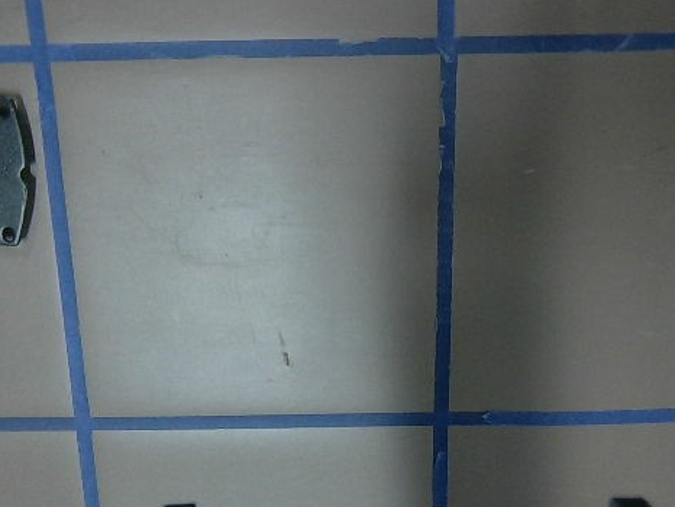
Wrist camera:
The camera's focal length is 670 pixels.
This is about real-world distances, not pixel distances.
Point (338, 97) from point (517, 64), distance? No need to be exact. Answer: 11 cm
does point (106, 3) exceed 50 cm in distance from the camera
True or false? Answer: false
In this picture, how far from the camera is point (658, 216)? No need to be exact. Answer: 42 cm
